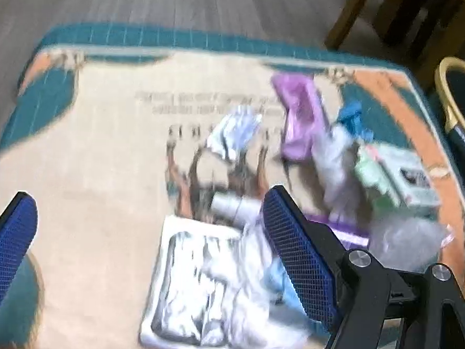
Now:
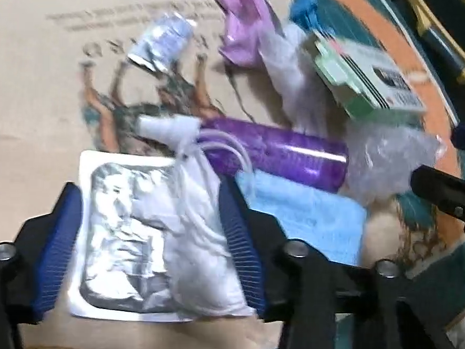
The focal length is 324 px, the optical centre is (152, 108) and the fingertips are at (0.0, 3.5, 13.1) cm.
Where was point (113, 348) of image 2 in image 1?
out of view
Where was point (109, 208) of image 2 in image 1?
[183, 265]
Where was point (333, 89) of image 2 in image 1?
[365, 188]
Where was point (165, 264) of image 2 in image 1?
[222, 312]
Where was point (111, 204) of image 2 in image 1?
[186, 262]
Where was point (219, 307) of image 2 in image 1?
[260, 345]
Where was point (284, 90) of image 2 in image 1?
[327, 184]
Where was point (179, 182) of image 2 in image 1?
[241, 251]
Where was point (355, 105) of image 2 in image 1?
[381, 201]
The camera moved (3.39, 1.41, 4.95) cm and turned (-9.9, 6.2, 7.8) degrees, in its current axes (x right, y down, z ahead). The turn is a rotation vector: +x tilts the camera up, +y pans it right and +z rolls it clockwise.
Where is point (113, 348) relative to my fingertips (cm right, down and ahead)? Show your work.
Match in image 1: out of view, so can't triangulate
Depth ≈ 13.2 cm
Right of the camera ≈ -2.0 cm
Down from the camera ≈ 12.4 cm
From the fingertips = (right, down, depth) − fingertips = (-2.0, 12.4, 13.2) − (0.0, 3.5, 13.1) = (-2.0, 8.9, 0.1) cm
Between the fingers? no
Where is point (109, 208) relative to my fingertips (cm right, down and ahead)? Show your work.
Match in image 1: (183, 265)
Lens distortion: too large to triangulate
Depth ≈ 16.7 cm
Right of the camera ≈ -2.3 cm
Down from the camera ≈ 5.4 cm
From the fingertips = (right, down, depth) − fingertips = (-2.3, 5.4, 16.7) − (0.0, 3.5, 13.1) = (-2.3, 1.9, 3.6) cm
Between the fingers? no
